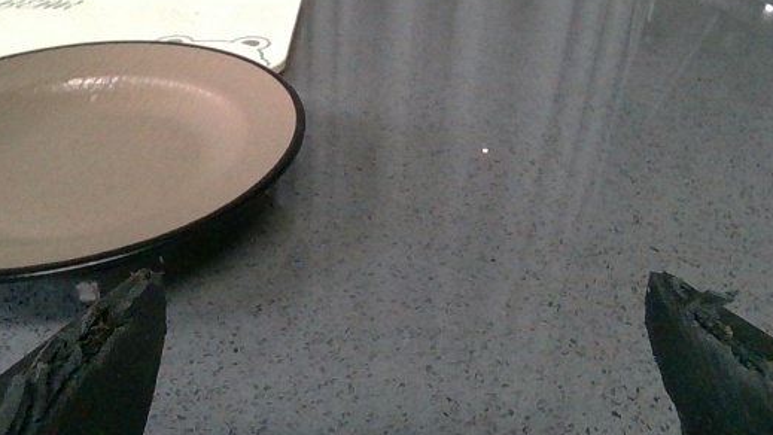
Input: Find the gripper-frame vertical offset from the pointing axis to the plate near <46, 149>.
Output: Down 3.5 in.
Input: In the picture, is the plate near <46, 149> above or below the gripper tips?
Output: Above.
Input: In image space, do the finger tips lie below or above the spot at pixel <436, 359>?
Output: Above.
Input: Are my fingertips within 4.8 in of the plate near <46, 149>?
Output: No.
